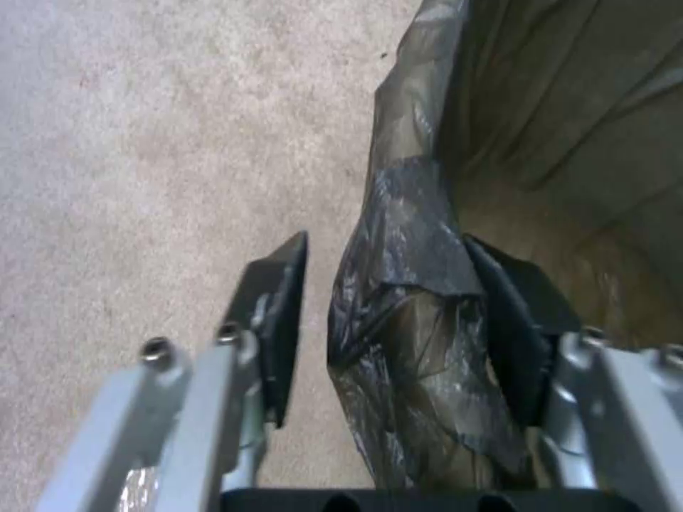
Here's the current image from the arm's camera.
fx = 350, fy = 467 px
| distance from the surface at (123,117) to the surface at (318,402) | 0.335m. |
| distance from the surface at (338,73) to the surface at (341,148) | 0.091m. |
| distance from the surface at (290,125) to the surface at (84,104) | 0.243m. |
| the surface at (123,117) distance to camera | 0.403m. |
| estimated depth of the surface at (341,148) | 0.411m. |
